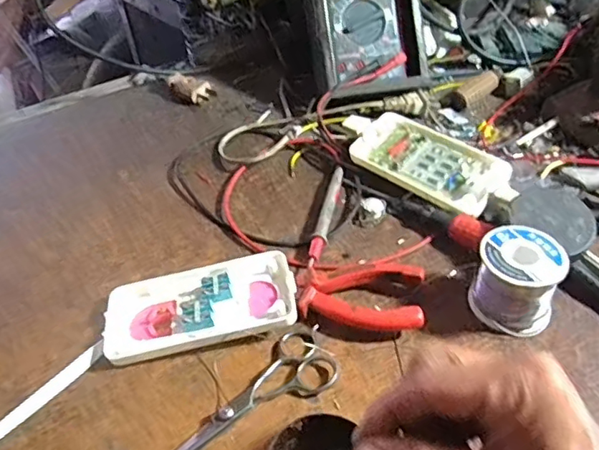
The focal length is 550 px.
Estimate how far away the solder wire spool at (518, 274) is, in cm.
36.0
